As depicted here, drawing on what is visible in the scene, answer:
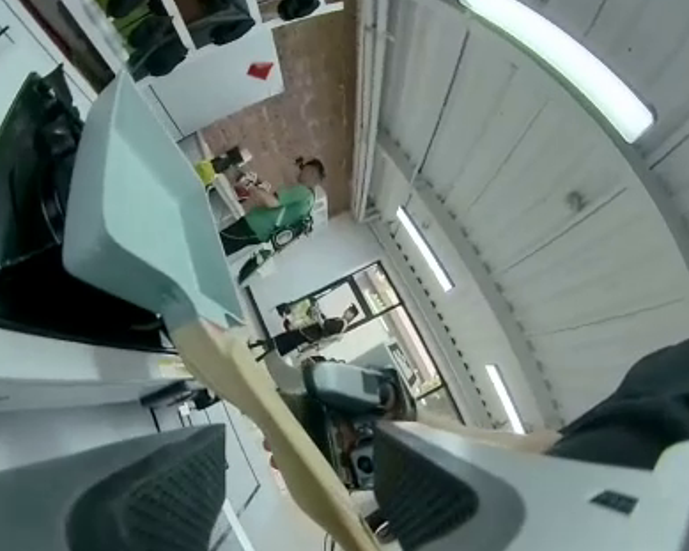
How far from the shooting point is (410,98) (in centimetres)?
273.3

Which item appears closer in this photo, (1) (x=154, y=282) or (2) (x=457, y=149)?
(1) (x=154, y=282)

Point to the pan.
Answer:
(149, 209)

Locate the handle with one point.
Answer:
[273, 424]

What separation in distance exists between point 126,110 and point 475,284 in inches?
128.29

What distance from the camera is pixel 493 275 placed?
2.89 meters

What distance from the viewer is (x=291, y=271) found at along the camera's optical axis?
15.270 feet

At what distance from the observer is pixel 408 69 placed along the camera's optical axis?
8.085ft

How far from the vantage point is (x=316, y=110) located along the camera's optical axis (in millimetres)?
2862

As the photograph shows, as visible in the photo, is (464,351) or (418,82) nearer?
(418,82)

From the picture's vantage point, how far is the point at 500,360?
127.35 inches

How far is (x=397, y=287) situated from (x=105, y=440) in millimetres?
4833

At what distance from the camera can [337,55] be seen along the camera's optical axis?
2.35 m

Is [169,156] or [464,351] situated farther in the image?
[464,351]

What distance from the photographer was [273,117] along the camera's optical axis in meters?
2.62

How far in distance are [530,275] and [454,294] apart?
1.49m

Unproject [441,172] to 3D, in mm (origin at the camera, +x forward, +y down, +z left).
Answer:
(2945, -1169, -1119)

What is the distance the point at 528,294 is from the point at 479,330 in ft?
3.90

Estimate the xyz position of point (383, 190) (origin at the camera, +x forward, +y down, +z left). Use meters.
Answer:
(4.394, -1.410, -0.660)
